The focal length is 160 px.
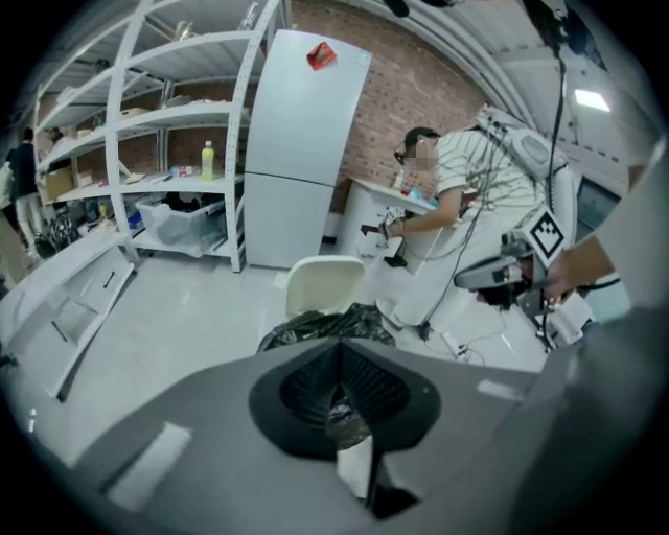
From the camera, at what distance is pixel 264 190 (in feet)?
2.748

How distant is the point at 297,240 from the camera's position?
1075mm

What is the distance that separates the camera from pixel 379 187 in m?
1.242

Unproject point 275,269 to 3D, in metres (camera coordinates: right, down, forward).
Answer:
(-0.464, 0.061, 1.215)

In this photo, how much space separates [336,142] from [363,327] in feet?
2.999

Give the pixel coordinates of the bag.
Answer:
(325, 327)

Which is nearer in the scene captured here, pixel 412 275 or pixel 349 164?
pixel 349 164

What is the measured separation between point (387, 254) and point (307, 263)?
3.463ft

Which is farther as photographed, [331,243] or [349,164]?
[331,243]

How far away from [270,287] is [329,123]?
3.522 feet

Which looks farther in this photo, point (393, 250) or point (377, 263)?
point (377, 263)

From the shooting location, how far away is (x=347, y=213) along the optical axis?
148.9 cm

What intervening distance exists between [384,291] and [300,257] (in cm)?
77.9

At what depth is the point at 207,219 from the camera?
2.613 ft

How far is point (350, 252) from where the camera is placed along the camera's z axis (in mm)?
1332

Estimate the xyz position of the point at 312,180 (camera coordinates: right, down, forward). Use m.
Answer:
(-0.128, -0.473, 0.861)

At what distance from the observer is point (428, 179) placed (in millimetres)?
1635

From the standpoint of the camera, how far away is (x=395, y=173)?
1548 mm
